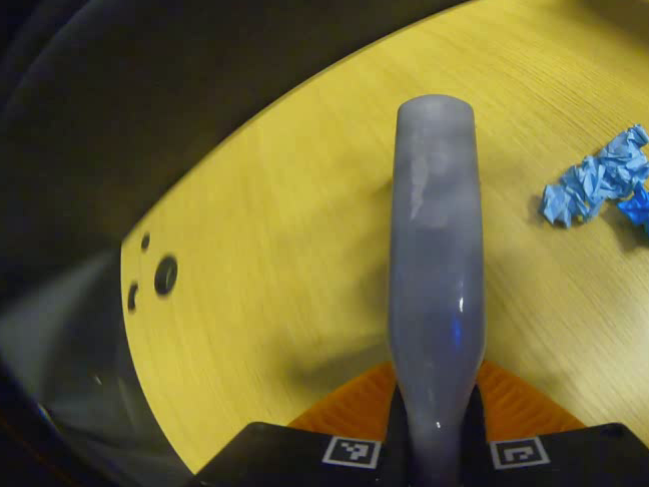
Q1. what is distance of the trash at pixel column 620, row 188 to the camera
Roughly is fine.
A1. around 12 centimetres

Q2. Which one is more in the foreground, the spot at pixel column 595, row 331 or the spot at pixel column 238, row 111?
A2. the spot at pixel column 595, row 331

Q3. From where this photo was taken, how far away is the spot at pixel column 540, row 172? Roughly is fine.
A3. around 16 centimetres

